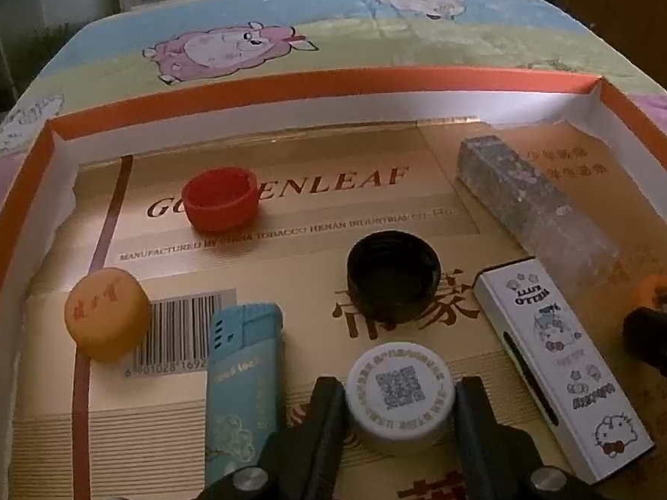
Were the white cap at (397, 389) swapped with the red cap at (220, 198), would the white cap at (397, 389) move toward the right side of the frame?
no
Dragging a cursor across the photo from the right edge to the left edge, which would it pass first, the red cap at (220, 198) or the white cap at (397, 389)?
the white cap
